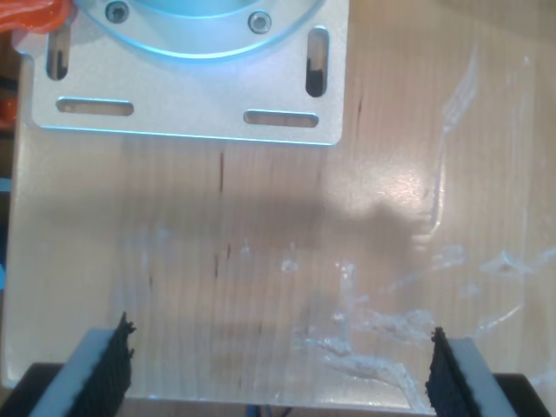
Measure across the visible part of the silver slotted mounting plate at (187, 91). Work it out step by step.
True span ≈ 12.4 cm
Edges: (34, 72), (344, 72)
Span in the image = 344 − 34 = 310 px
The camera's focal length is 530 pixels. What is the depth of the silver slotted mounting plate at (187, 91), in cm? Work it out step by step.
Depth = focal length × true span ÷ span in the image = 530 × 12.4 ÷ 310 = 21.2 cm
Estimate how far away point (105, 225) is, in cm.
21.8
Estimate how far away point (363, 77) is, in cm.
22.4
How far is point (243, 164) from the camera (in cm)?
22.1
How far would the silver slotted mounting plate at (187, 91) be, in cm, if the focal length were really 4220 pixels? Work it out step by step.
Depth = focal length × true span ÷ span in the image = 4220 × 12.4 ÷ 310 = 168.8 cm
